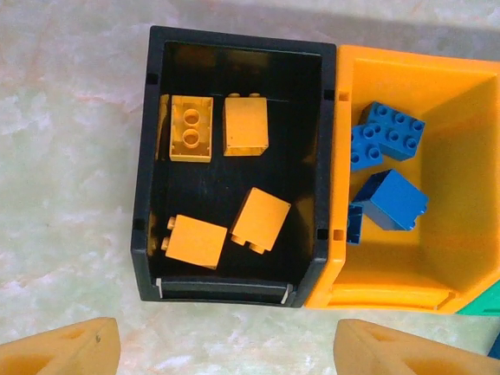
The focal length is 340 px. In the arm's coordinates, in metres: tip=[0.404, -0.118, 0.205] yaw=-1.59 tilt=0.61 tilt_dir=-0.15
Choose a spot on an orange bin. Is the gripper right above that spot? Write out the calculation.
Orange bin: at (457, 251)
Where the gripper would land: (207, 269)
Offset right in the picture ≈ 0.185 m
Offset up in the picture ≈ 0.015 m
Picture right, in the arm's axes = (cos(yaw), sin(yaw)) = (cos(-1.59), sin(-1.59)) = (-0.019, -1.000)
Picture up, in the arm's axes = (-sin(yaw), cos(yaw)) = (1.000, -0.019)
Move = offset right × picture right + offset up × picture up = 0.185 × (-0.019, -1.000) + 0.015 × (1.000, -0.019) = (0.011, -0.185) m
Goal = tip + move = (0.404, -0.118) + (0.011, -0.185) = (0.415, -0.303) m
Length of the move = √(0.011² + (-0.185)²) = 0.185 m
Lined up (within 0.02 m)? 0.185 ≥ 0.02, so no
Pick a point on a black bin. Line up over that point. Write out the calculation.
Black bin: at (140, 216)
Where the gripper would land: (207, 269)
Offset right in the picture ≈ -0.043 m
Offset up in the picture ≈ 0.034 m
Picture right, in the arm's axes = (cos(yaw), sin(yaw)) = (cos(-1.59), sin(-1.59)) = (-0.019, -1.000)
Picture up, in the arm's axes = (-sin(yaw), cos(yaw)) = (1.000, -0.019)
Move = offset right × picture right + offset up × picture up = -0.043 × (-0.019, -1.000) + 0.034 × (1.000, -0.019) = (0.035, 0.042) m
Goal = tip + move = (0.404, -0.118) + (0.035, 0.042) = (0.439, -0.076) m
Length of the move = √(0.035² + 0.042²) = 0.055 m
Already lined up (within 0.02 m)? 0.055 ≥ 0.02, so no
